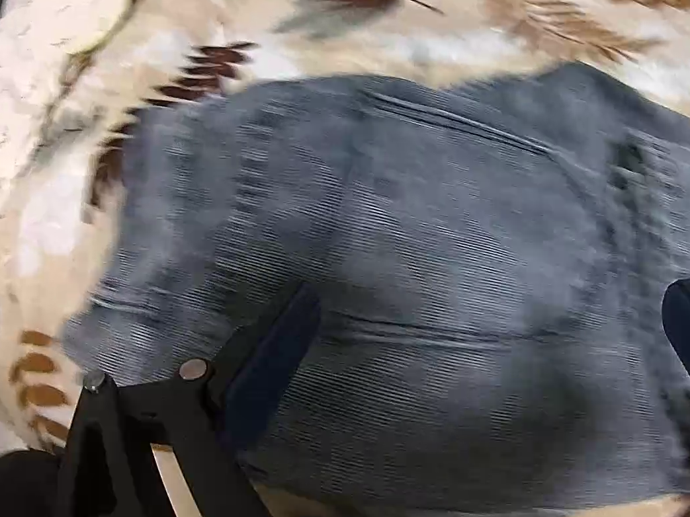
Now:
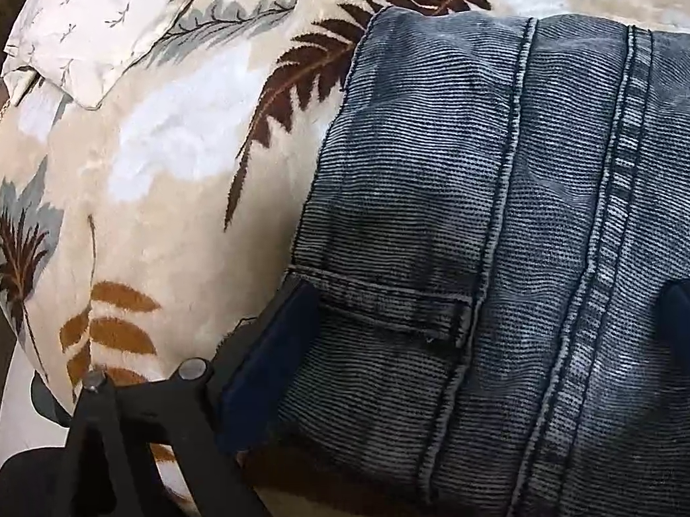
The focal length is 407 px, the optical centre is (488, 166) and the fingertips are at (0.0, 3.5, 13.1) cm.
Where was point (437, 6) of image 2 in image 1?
[199, 87]
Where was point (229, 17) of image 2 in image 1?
[72, 126]
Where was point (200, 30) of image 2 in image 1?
[56, 139]
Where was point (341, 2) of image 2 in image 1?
[125, 109]
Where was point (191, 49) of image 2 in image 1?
[51, 156]
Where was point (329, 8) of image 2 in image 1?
[118, 117]
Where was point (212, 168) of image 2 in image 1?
[71, 242]
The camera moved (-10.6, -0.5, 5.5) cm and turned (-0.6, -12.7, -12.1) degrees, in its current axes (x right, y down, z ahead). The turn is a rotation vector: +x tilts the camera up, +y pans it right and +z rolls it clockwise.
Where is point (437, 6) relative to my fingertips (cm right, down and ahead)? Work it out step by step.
Same point in image 1: (199, 87)
Lens distortion: too large to triangulate
Depth by eye: about 22.3 cm
Right of the camera: about -2.9 cm
Down from the camera: about -9.3 cm
From the fingertips = (right, down, depth) - fingertips = (-2.9, -9.3, 22.3) - (0.0, 3.5, 13.1) = (-2.9, -12.8, 9.2) cm
Between the fingers? no
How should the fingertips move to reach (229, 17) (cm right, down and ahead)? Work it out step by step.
Same point in image 1: (72, 126)
Lens distortion: too large to triangulate
Depth by eye: about 20.7 cm
Right of the camera: about -16.4 cm
Down from the camera: about -9.5 cm
From the fingertips = (right, down, depth) - fingertips = (-16.4, -9.5, 20.7) - (0.0, 3.5, 13.1) = (-16.4, -13.0, 7.6) cm
Between the fingers? no
